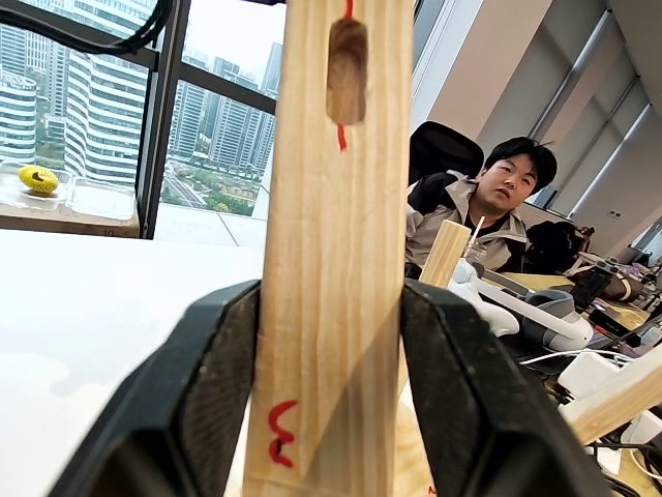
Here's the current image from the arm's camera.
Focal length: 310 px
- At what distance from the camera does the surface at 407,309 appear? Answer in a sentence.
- Relative to the camera, the surface at 407,309 sits at a depth of 8.9 centimeters.
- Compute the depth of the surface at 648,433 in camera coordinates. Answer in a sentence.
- In camera coordinates, the surface at 648,433 has a depth of 45.1 centimeters.
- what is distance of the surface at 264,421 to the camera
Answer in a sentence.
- The estimated depth of the surface at 264,421 from the camera is 8.6 centimeters.
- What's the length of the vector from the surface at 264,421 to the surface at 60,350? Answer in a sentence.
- The surface at 60,350 lies at a distance from the surface at 264,421 of about 31.2 centimeters.
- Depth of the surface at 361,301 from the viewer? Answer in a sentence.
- In camera coordinates, the surface at 361,301 has a depth of 8.9 centimeters.
